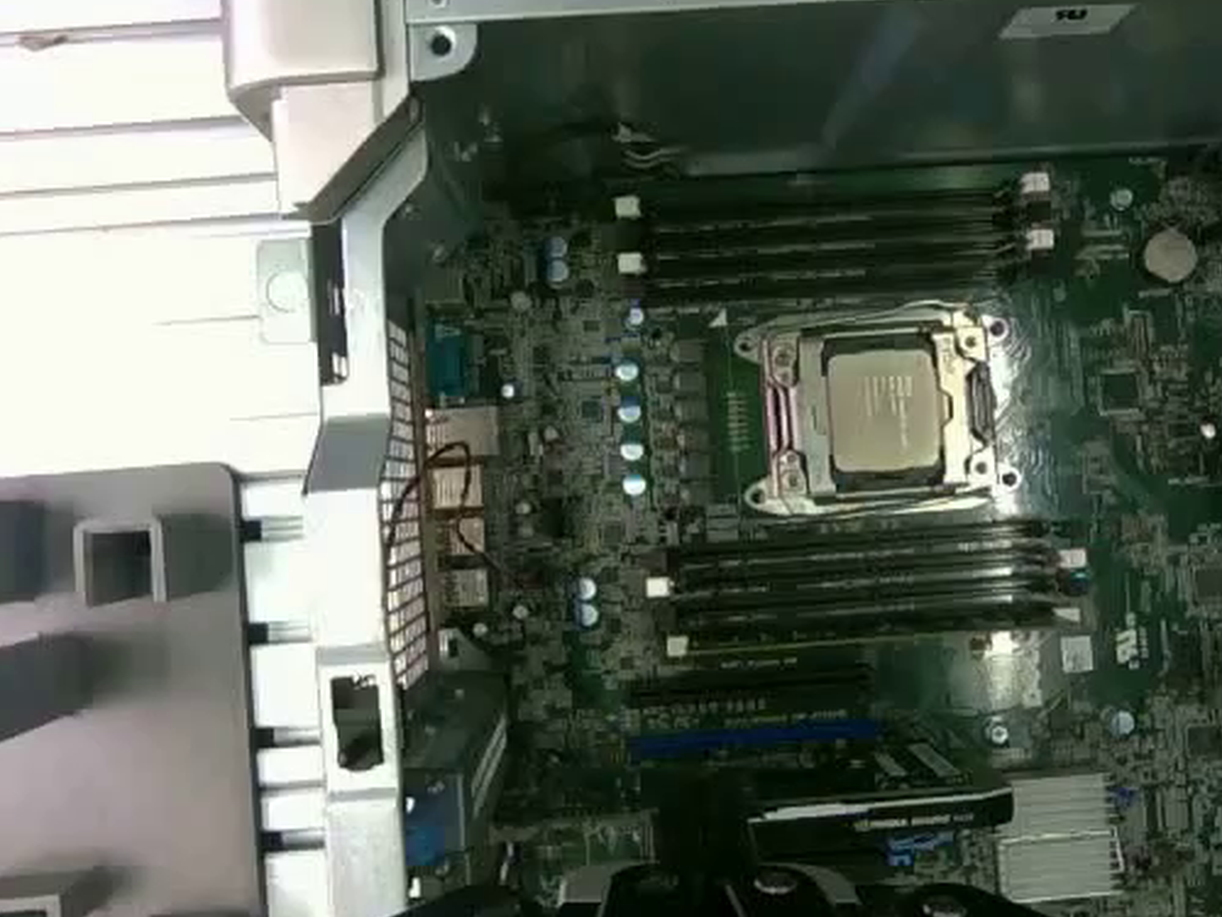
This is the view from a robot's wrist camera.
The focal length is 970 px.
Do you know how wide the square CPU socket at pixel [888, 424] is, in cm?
4.1 cm

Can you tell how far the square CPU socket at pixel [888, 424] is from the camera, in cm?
35.3 cm

